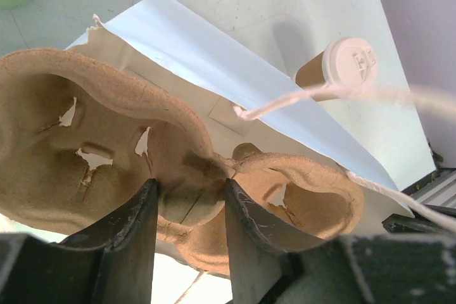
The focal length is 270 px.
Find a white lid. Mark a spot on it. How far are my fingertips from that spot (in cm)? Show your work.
Where the fingertips would meet: at (192, 185), depth ≈ 14.9 cm
White lid: at (349, 56), depth ≈ 39.0 cm
Ahead = object depth - fingertip depth = 39.0 - 14.9 = 24.1 cm
Right of the fingertips ≈ 22.4 cm
Down from the fingertips ≈ -15.7 cm
Total distance = √(ahead² + right² + down²) = √(24.1² + 22.4² + (-15.7)²) = 36.5 cm
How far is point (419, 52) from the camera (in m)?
0.600
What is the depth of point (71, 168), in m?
0.145
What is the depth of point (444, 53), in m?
0.564
